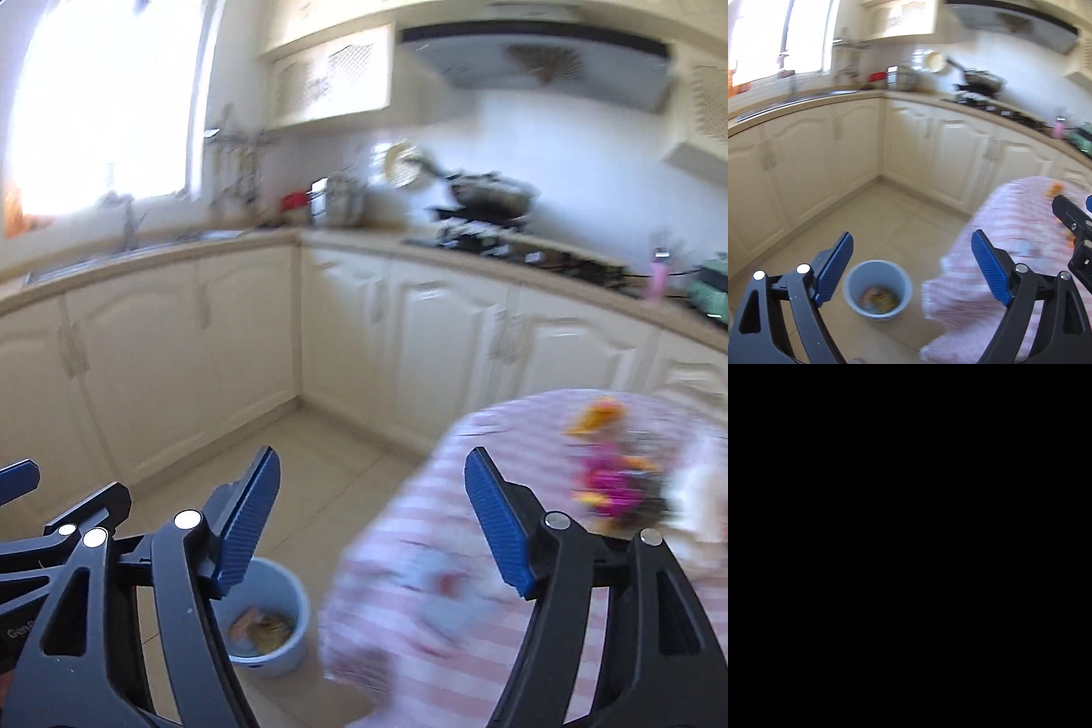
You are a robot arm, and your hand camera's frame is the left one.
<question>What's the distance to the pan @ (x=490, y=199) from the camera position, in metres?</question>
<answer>0.963 metres</answer>
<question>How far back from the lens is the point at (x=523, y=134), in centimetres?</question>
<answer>106.0 centimetres</answer>
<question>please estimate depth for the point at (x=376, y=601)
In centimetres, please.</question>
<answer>17.3 centimetres</answer>
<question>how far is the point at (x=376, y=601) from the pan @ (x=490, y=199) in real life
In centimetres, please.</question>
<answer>110.9 centimetres</answer>
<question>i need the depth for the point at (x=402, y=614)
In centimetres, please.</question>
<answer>15.8 centimetres</answer>
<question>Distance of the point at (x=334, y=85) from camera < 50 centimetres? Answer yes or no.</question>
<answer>no</answer>
